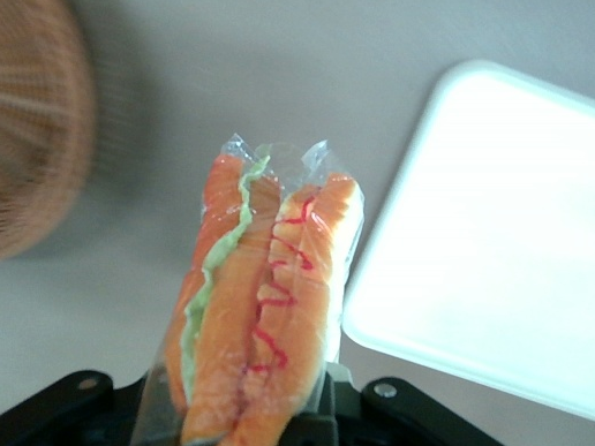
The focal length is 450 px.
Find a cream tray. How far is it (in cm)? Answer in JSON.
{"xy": [524, 249], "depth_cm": 37.7}
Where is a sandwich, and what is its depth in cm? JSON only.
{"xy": [264, 307], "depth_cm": 10.2}
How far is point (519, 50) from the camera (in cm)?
33.1
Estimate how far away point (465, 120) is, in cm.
34.5
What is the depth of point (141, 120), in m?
0.367
